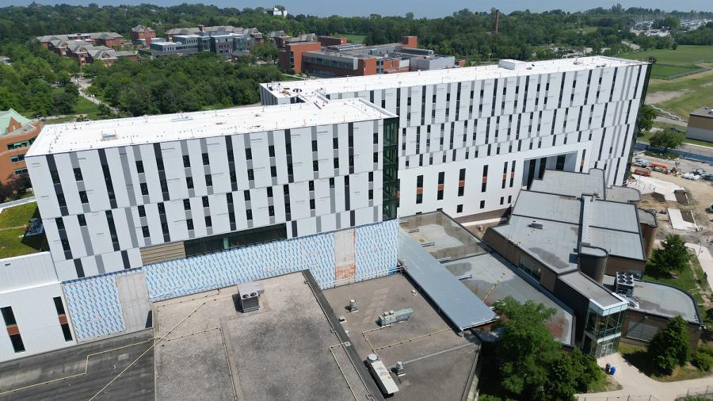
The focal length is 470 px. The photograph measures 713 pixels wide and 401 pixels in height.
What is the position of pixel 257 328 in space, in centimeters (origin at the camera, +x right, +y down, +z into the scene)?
(-1021, 1314, 4834)

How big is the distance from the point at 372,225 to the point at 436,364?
2001 centimetres

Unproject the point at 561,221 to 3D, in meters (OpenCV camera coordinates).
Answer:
(32.55, 3.34, 74.81)

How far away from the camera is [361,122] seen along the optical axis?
5566cm

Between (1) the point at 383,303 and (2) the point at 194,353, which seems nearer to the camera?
(2) the point at 194,353

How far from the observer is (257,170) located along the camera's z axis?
53.0 m

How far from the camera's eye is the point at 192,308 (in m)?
51.6

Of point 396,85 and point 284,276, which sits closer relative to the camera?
point 284,276

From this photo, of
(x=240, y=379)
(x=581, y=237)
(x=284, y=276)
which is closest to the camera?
(x=240, y=379)

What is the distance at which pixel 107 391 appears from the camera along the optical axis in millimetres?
41438

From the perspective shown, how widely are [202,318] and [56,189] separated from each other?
1909 cm

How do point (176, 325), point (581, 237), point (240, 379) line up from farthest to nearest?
point (581, 237) > point (176, 325) > point (240, 379)

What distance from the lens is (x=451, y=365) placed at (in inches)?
1891

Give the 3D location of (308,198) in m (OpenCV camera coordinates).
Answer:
(-5.75, -0.24, 56.47)

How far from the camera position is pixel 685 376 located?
5478 centimetres

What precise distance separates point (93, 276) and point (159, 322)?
8.67m

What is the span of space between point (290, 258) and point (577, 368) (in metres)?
34.3

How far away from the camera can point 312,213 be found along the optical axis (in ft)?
188

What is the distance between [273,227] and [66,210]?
69.9ft

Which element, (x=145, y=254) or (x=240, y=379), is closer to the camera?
(x=240, y=379)

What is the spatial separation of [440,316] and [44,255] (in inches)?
1689

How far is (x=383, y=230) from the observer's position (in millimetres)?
62594

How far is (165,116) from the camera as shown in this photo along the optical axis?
60.0 meters
